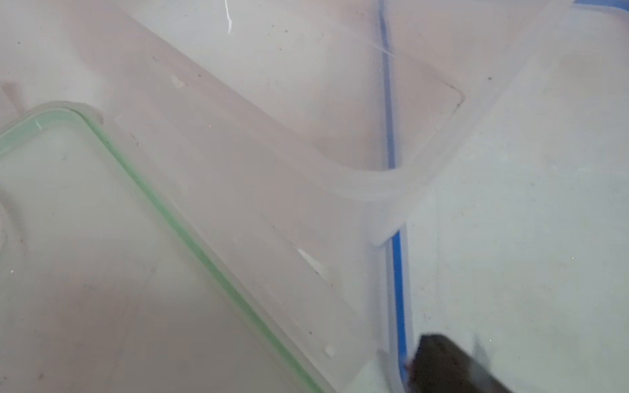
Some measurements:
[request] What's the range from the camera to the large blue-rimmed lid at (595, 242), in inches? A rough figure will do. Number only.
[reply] 9
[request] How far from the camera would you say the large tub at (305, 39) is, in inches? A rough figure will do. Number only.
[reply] 10
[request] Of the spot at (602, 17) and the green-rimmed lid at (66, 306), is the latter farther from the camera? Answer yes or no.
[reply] No
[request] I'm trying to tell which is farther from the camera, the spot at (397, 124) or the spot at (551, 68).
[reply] spot at (551, 68)
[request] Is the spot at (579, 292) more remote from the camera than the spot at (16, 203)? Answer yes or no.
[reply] Yes
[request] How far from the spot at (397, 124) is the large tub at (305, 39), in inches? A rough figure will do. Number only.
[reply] 3
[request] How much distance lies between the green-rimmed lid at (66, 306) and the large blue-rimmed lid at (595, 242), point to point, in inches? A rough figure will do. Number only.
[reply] 8
